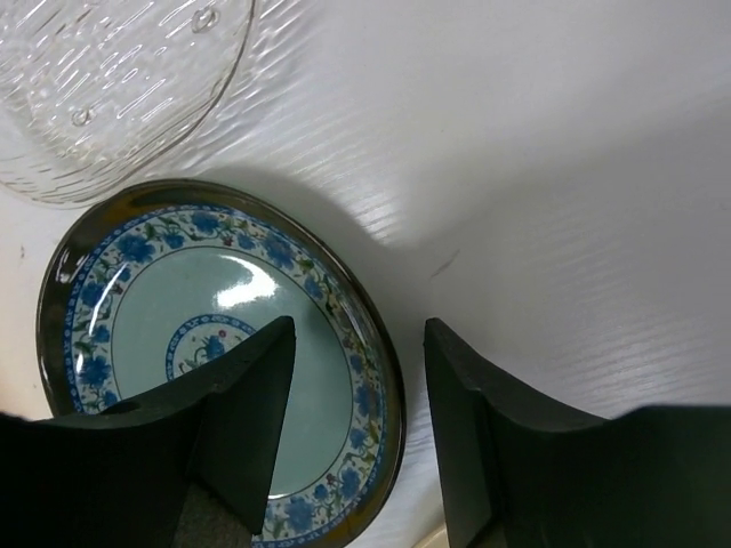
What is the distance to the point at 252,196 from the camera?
0.14m

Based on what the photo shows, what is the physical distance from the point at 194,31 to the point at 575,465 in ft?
0.55

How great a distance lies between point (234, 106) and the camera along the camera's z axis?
0.503 ft

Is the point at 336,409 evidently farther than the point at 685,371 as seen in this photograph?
Yes

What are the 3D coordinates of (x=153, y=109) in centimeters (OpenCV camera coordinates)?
(-8.1, -5.9, 16.2)

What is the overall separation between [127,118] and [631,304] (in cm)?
18.4

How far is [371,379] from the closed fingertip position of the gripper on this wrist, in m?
0.02

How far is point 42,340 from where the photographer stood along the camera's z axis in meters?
0.18

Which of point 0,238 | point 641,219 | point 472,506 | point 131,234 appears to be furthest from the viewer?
point 0,238

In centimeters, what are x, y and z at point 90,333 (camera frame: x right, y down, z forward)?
(-11.7, 2.6, 18.2)

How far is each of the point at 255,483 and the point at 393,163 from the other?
0.10 metres

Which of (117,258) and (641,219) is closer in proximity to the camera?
(641,219)

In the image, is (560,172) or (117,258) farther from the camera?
(117,258)

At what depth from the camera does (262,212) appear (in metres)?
0.14

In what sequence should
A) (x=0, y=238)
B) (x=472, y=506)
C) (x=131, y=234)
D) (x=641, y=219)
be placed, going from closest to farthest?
(x=472, y=506), (x=641, y=219), (x=131, y=234), (x=0, y=238)

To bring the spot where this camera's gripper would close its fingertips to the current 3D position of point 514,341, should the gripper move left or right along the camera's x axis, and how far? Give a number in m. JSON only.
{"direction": "right", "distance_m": 0.051}

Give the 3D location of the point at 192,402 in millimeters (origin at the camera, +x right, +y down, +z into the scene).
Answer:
(-32, 23, 77)

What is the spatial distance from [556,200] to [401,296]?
5.7cm

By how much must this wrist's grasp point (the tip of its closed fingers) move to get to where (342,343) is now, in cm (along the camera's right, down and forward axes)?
(-0.6, 0.6, 0.8)

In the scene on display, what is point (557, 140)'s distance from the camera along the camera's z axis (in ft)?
0.42

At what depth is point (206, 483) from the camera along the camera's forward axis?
0.07 m

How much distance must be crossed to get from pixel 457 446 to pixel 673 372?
0.286ft

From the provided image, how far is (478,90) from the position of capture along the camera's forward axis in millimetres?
132

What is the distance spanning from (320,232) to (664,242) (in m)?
0.11

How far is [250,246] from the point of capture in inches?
6.23

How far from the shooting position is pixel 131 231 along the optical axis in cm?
16.4

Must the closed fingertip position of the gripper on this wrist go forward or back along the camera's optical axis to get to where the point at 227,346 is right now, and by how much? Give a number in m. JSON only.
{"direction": "forward", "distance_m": 0.024}
